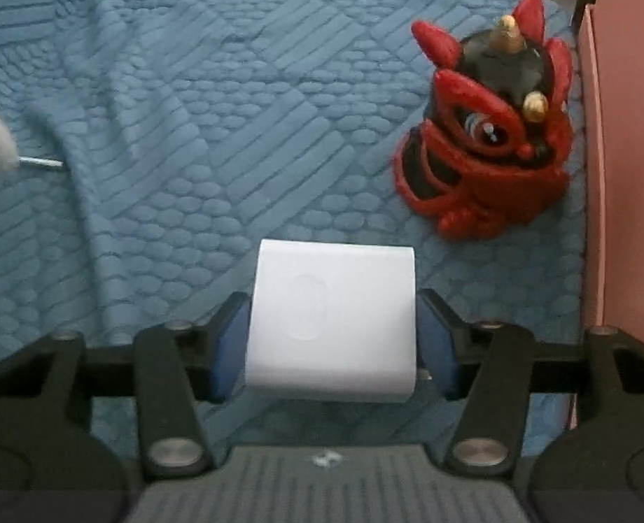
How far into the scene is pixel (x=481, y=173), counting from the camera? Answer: 172mm
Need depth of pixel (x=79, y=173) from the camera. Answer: 246mm
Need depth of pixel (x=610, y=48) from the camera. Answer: 203mm
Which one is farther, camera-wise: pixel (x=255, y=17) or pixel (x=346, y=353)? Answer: pixel (x=255, y=17)
